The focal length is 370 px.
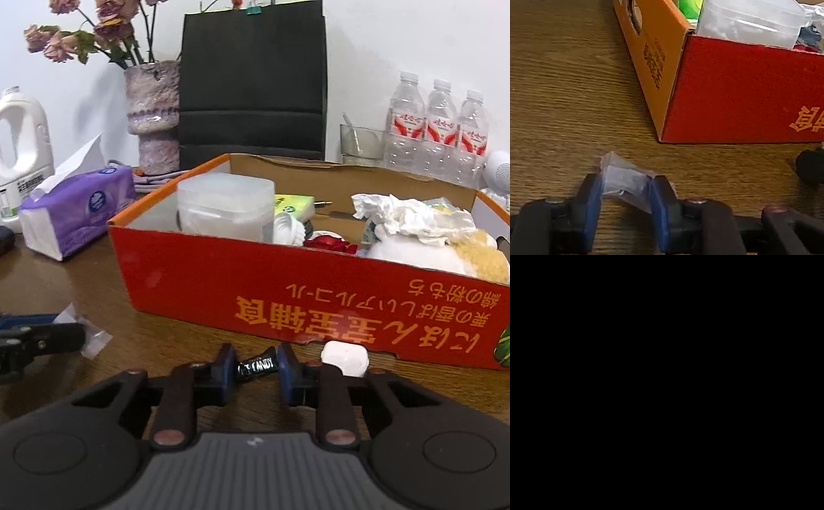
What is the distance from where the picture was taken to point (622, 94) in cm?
25.1

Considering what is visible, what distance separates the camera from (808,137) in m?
0.249

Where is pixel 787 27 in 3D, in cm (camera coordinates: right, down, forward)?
(8.0, -6.4, 22.5)

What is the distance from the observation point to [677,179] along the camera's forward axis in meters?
0.199

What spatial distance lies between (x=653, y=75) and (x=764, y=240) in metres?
0.152

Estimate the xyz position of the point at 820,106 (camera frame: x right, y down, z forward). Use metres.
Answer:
(0.102, -0.012, 0.228)

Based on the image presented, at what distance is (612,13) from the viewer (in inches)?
14.26

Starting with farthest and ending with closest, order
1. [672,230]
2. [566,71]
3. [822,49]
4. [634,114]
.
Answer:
[822,49] > [566,71] > [634,114] > [672,230]

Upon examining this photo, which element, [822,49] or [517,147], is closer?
[517,147]

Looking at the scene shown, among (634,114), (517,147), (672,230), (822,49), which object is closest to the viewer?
(672,230)

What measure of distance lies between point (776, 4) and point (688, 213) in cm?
17.6

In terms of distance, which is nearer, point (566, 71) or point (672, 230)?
point (672, 230)

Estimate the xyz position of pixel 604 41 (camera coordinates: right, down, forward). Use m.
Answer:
(-0.053, -0.075, 0.310)

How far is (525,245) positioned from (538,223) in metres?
0.011

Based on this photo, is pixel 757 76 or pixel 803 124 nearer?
pixel 757 76

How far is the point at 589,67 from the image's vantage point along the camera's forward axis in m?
0.270

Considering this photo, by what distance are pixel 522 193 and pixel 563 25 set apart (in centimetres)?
19.8

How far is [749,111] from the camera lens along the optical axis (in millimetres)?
214

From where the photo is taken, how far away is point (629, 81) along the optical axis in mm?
267

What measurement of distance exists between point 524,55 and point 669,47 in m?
0.128

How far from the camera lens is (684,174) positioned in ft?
0.670

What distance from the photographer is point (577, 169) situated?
7.41 inches

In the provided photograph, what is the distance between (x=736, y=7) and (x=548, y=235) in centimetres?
18.2
